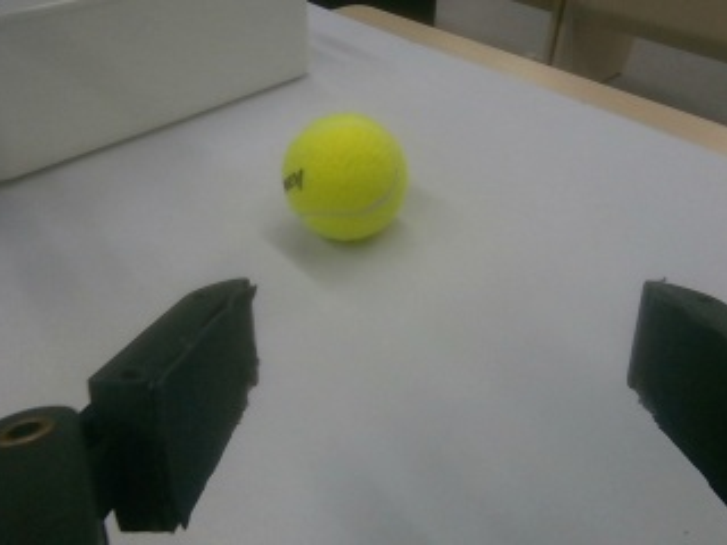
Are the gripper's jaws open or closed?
Open
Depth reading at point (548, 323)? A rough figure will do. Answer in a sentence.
I'd estimate 24 cm.
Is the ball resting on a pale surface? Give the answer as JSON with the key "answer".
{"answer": "yes"}
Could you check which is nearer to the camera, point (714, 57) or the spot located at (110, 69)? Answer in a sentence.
The spot located at (110, 69) is closest.
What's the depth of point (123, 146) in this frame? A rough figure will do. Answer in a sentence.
Its depth is about 37 cm.
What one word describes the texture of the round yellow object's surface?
Fuzzy
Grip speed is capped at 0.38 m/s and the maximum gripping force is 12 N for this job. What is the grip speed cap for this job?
0.38 m/s
